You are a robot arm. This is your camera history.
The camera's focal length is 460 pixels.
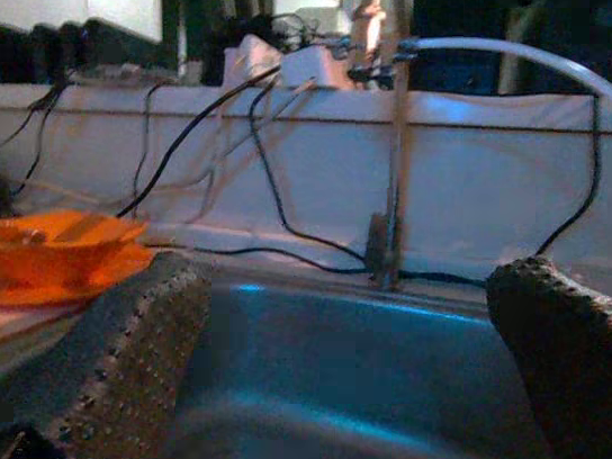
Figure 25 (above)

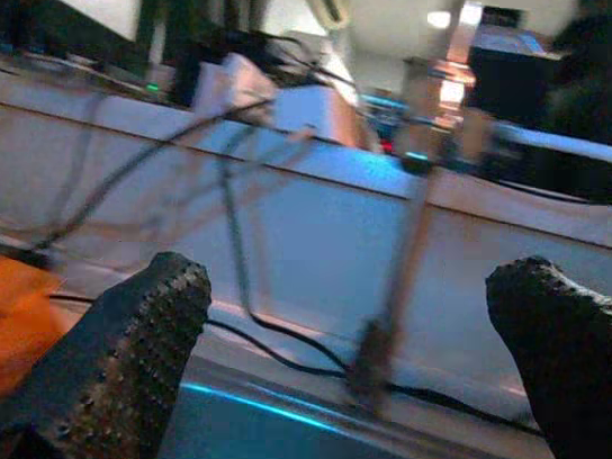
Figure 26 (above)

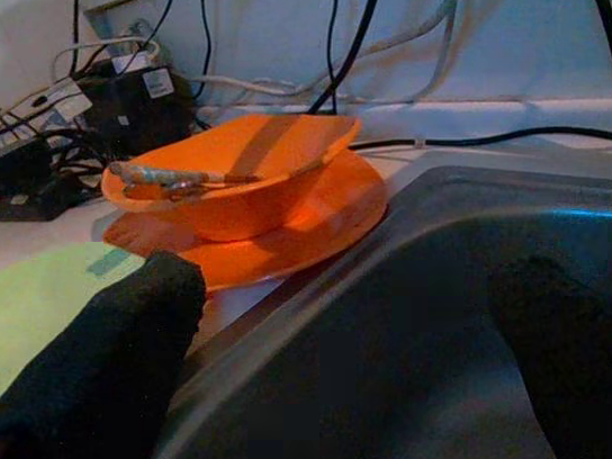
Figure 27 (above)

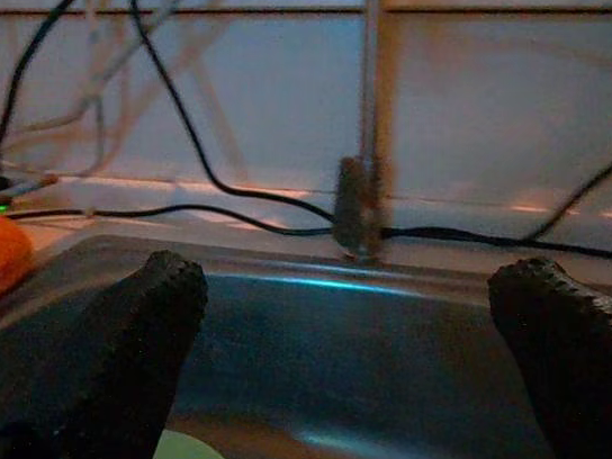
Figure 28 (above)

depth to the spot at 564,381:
7.5 centimeters
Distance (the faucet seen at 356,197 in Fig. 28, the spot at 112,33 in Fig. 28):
26.3 centimeters
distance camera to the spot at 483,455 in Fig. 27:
32.7 centimeters
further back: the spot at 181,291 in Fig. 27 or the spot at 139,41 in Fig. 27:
The spot at 139,41 in Fig. 27
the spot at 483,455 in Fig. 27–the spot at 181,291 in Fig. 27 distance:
32.6 centimeters
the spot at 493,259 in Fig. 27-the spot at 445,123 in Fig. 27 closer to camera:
The spot at 493,259 in Fig. 27
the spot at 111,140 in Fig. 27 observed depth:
61.8 centimeters
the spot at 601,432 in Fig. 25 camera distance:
6.4 centimeters
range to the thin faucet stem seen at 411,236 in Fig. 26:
40.5 centimeters
